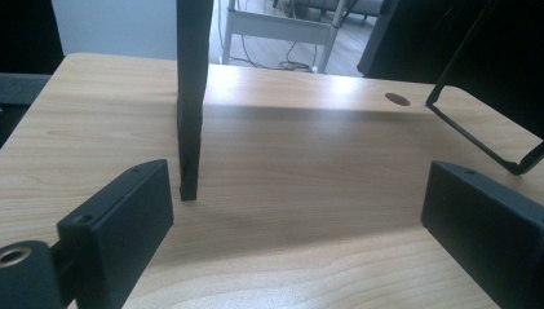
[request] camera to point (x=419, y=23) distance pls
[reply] roughly 59in
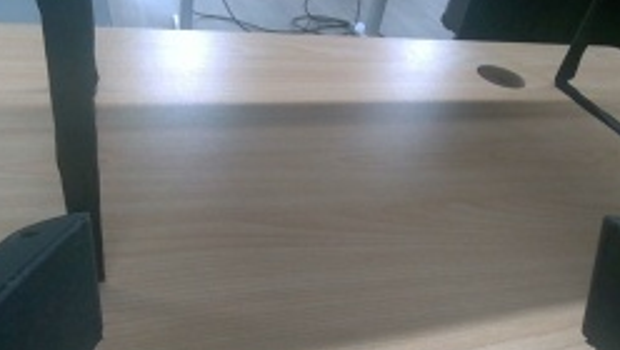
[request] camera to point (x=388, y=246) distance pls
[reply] roughly 12in
